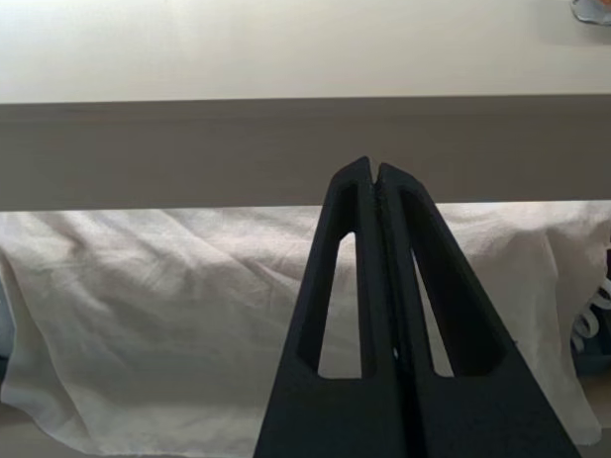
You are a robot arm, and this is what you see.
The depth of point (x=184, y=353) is 78 centimetres.
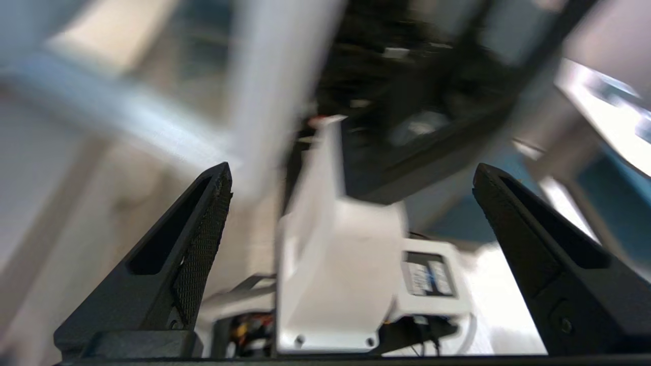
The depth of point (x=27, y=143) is 40 centimetres.
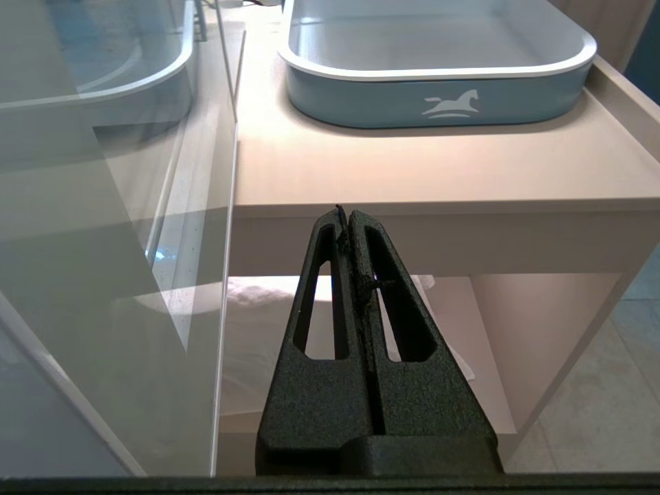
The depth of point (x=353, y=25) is 69 centimetres.
